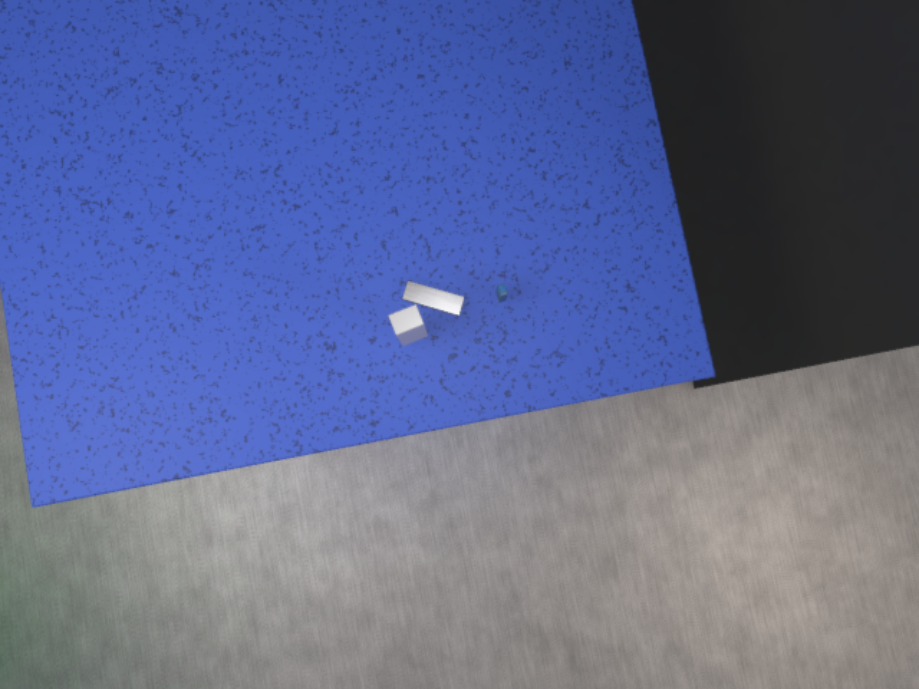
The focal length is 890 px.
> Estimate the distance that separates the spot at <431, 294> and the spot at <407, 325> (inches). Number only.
4.8
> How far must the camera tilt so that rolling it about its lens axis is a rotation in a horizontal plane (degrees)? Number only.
6
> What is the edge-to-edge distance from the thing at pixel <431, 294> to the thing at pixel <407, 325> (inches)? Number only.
0.6
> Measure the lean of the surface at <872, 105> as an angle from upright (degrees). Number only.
0
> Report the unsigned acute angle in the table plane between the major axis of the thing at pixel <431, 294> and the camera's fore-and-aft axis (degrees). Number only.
73
